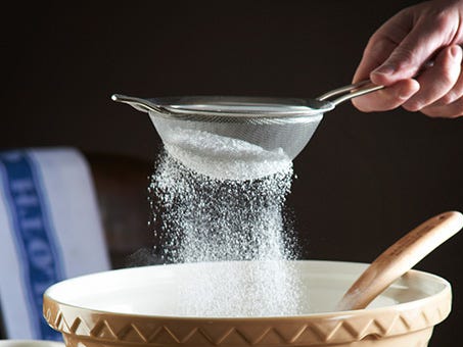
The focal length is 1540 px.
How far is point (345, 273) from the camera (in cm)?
118.1
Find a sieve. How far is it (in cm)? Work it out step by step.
Pixel: (240, 129)
Endpoints: (113, 100), (381, 86)
Apparent size = √((381 - 113)² + (100 - 86)²) = 268 px
Actual size ≈ 20.8 cm
Depth = focal length × actual size / apparent size = 1540 × 20.8 / 268 = 119.5 cm
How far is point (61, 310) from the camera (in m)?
1.04
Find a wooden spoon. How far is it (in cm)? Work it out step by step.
Pixel: (401, 258)
Endpoints: (338, 309), (460, 212)
Apparent size = √((460 - 338)² + (309 - 212)²) = 156 px
Actual size ≈ 11.1 cm
Depth = focal length × actual size / apparent size = 1540 × 11.1 / 156 = 109.6 cm
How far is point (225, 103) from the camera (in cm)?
120.2
